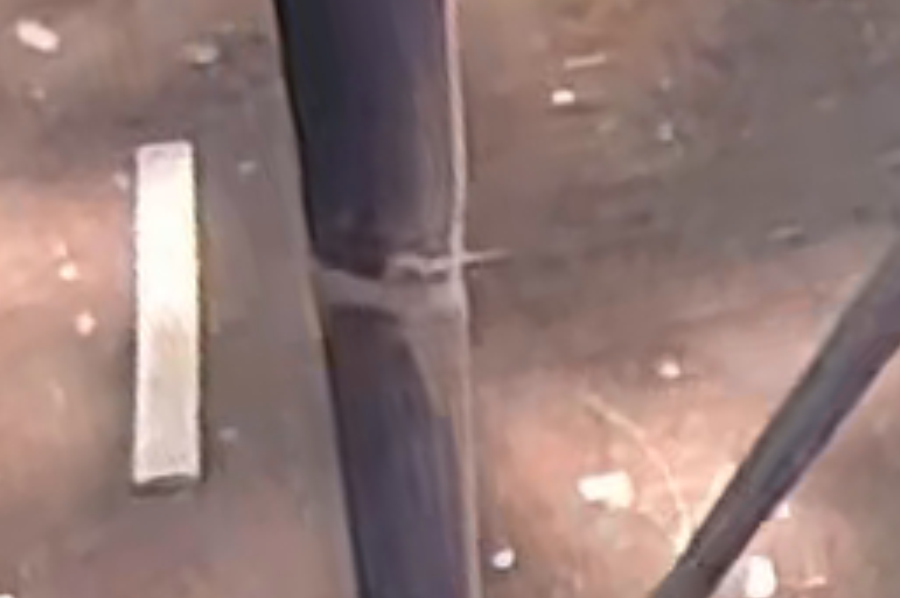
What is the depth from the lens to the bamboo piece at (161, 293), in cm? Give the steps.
Edges: (167, 142), (165, 487)
Actual span across the line of sight ≈ 26.8 cm
Span in pixels = √((167 - 165)² + (487 - 142)²) = 345 px
Focal length ≈ 2440 px
Depth = focal length · actual span / span in pixels = 2440 · 26.8 / 345 = 189.5 cm
